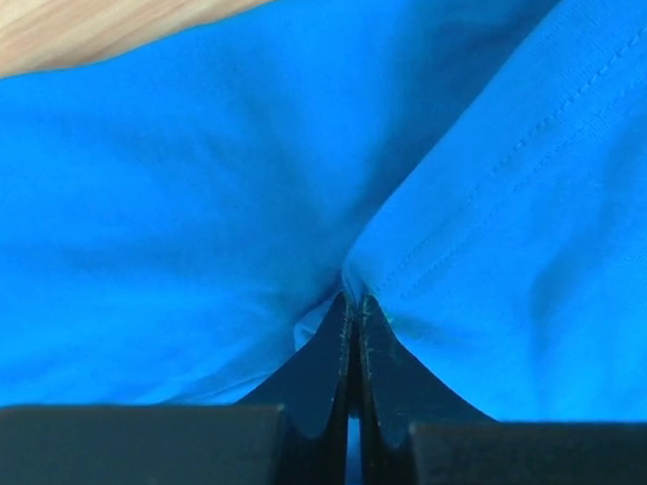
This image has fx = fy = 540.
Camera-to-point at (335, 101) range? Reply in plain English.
The estimated depth of the point at (335, 101) from the camera is 13.8 centimetres.
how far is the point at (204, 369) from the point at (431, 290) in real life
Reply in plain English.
Measured in 3D, the distance from the point at (431, 290) to the point at (204, 369) is 7.4 centimetres.
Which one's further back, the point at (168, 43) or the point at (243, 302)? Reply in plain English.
Depth comparison of the point at (168, 43) and the point at (243, 302): the farther is the point at (243, 302).
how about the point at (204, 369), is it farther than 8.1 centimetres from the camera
yes
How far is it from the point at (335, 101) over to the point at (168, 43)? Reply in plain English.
Measured point to point, the point at (335, 101) and the point at (168, 43) are 4.4 centimetres apart.
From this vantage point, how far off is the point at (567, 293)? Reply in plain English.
Along the camera's viewing axis, the point at (567, 293) is 14.4 centimetres out.
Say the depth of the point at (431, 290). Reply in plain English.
Seen from the camera, the point at (431, 290) lies at a depth of 14.6 centimetres.
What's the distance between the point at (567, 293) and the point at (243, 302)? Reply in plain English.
The real-world distance between the point at (567, 293) and the point at (243, 302) is approximately 9.1 centimetres.
